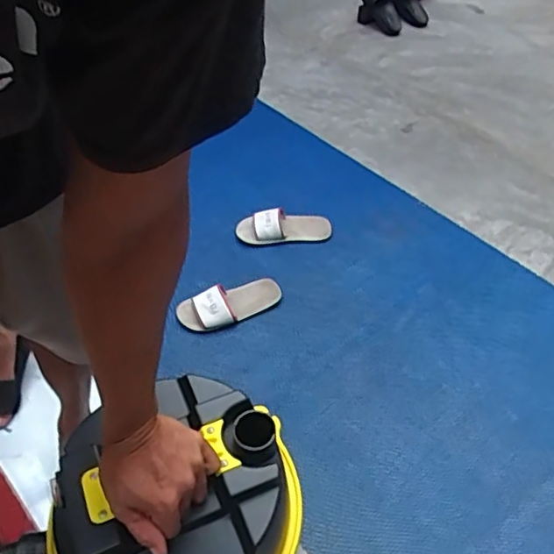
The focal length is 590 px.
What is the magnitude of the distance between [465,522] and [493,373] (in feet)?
1.188

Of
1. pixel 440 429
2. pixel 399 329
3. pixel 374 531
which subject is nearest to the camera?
pixel 374 531

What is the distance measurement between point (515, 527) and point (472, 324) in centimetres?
47.7

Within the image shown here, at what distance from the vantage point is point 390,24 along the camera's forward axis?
2139mm

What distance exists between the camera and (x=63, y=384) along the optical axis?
3.645 ft

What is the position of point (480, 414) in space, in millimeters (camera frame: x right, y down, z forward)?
(453, 305, 1310)

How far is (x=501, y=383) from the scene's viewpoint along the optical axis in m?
1.355

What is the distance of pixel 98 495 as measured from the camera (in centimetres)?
61.2

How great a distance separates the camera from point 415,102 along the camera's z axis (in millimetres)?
1941

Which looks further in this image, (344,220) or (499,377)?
(344,220)

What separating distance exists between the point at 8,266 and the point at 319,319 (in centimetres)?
87.4

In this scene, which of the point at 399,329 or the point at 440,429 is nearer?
the point at 440,429

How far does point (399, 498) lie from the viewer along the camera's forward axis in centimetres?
117.7

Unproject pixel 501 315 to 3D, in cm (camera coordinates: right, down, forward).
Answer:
(55.4, 9.4, 145.3)

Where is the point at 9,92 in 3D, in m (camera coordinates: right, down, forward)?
(-0.151, -0.104, 0.333)

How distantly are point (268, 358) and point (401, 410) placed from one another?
1.048 ft

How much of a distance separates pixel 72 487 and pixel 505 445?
953mm

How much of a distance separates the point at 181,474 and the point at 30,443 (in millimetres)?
791

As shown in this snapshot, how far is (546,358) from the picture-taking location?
53.98 inches

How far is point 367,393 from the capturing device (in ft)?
4.366

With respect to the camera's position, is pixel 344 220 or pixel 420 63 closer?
pixel 344 220

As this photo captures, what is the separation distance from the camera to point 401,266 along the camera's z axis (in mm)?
1569

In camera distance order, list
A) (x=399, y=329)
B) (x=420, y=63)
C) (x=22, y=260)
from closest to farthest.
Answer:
(x=22, y=260) < (x=399, y=329) < (x=420, y=63)
